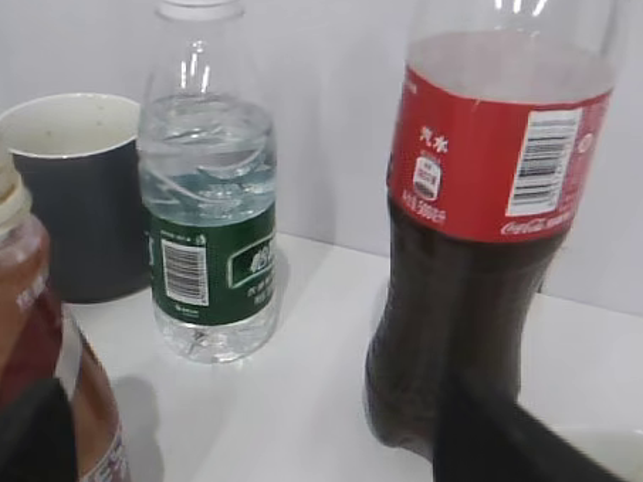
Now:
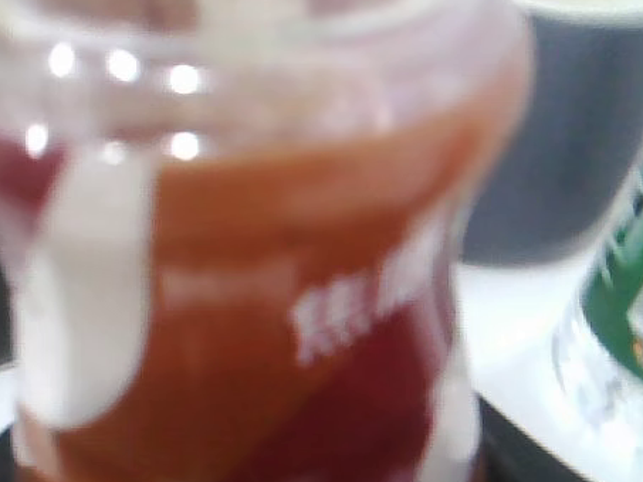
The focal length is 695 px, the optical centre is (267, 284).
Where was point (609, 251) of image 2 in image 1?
[149, 266]
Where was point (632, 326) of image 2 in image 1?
[169, 297]
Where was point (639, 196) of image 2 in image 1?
[143, 234]
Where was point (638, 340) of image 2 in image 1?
[171, 302]
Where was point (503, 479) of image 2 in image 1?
on the gripper
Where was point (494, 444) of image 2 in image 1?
on the gripper
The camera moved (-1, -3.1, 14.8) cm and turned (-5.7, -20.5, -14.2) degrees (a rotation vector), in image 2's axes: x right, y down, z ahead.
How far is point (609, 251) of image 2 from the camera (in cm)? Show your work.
Match in image 1: (149, 266)
Lens distortion: small
Without the rotation = (149, 266) rotated by (5.7, 20.5, 14.2) degrees = (415, 198)
Parallax in x = 415 − 609 = -194 px
Pixels from centre = 415 − 267 = 148 px
Depth = (focal length × move right − pixels from centre × move ahead) / parallax = (695 × (-1) − 148 × 14.8) / (-194) = (-695 − 2190.4) / (-194) = -2885.4 / (-194) = 14.9 cm
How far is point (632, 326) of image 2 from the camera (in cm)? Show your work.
Match in image 1: (169, 297)
Lens distortion: small
Without the rotation = (169, 297) rotated by (5.7, 20.5, 14.2) degrees = (427, 234)
Parallax in x = 427 − 632 = -205 px
Pixels from centre = 427 − 267 = 160 px
Depth = (focal length × move right − pixels from centre × move ahead) / parallax = (695 × (-1) − 160 × 14.8) / (-205) = (-695 − 2368) / (-205) = -3063 / (-205) = 14.9 cm
